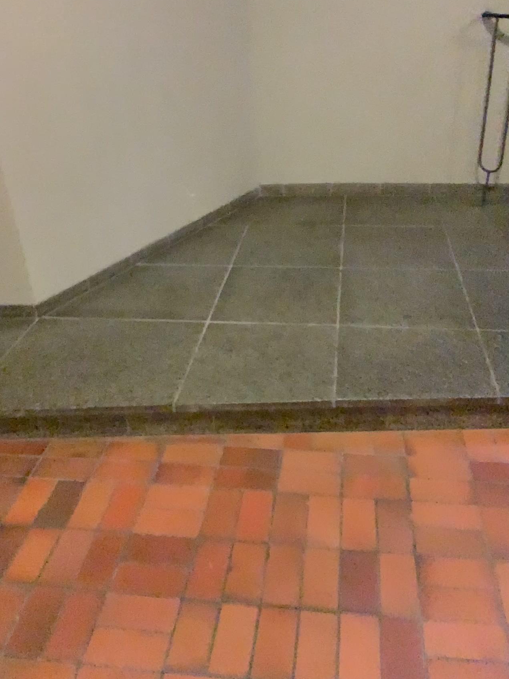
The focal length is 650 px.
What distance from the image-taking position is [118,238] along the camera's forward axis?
10.3ft

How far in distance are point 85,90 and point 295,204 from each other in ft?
5.09

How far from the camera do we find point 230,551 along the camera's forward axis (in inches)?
72.5

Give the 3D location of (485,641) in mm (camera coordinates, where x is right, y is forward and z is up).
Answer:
(556, 1568, -725)

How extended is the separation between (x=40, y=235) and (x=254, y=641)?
185 cm

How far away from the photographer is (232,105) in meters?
3.70

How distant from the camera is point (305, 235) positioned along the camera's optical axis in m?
3.49

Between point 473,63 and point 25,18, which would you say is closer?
point 25,18

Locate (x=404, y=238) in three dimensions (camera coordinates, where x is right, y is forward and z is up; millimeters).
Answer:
(792, 3385, 535)

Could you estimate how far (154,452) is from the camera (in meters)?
2.22

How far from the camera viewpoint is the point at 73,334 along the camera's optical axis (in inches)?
104

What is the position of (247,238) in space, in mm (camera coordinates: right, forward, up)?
(-36, 3500, 552)

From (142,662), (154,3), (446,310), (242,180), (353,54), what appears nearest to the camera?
(142,662)

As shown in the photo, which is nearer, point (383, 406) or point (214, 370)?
point (383, 406)

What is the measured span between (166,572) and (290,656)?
416 mm

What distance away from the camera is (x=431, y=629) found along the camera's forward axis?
5.25ft

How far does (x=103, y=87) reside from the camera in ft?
9.22

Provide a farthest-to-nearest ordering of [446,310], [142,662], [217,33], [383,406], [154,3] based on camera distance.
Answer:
[217,33] > [154,3] > [446,310] > [383,406] > [142,662]

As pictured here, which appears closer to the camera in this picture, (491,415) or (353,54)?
(491,415)

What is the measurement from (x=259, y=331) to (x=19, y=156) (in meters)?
1.16

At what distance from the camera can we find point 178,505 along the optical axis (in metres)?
2.00

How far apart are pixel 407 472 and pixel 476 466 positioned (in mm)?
224

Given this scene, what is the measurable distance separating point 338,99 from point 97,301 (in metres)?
1.98
